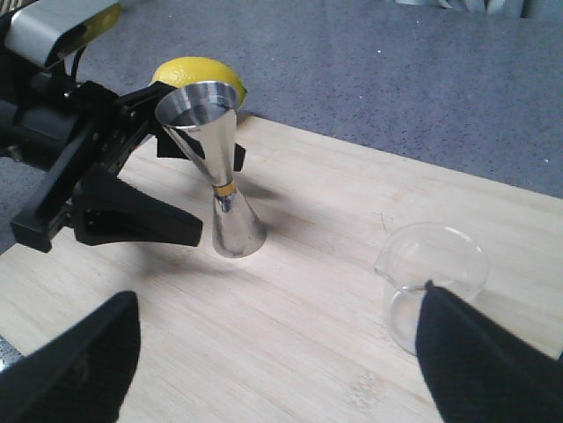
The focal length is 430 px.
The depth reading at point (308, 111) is 18 inches.
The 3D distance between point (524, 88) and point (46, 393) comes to 19 inches.
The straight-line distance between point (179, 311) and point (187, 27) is 20 inches.
